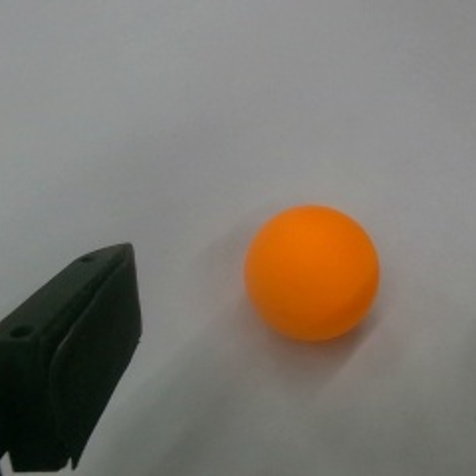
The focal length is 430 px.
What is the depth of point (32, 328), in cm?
6.4
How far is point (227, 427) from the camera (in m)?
0.123
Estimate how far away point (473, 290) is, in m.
0.155
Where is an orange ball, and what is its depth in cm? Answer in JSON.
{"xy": [310, 258], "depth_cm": 11.4}
